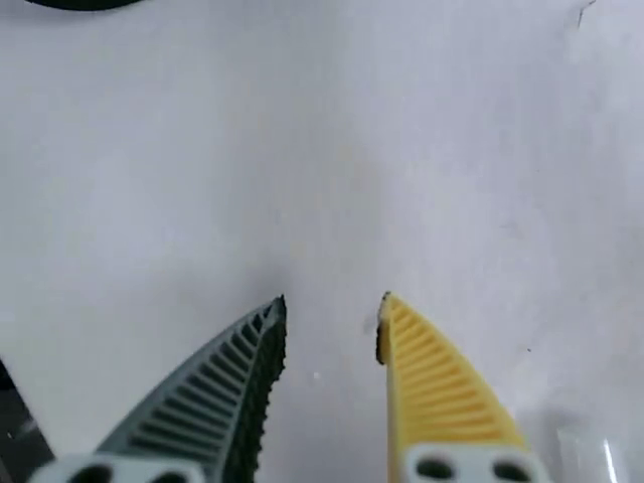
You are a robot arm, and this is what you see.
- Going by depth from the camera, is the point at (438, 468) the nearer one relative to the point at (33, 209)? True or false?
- True.
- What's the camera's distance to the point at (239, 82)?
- Around 18.9 centimeters.
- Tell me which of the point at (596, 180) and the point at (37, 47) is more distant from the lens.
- The point at (37, 47).
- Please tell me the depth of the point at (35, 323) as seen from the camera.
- Around 18.5 centimeters.
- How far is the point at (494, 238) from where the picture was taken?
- Around 16.6 centimeters.
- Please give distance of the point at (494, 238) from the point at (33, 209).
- Around 18.8 centimeters.
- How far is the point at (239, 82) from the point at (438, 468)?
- Around 16.2 centimeters.
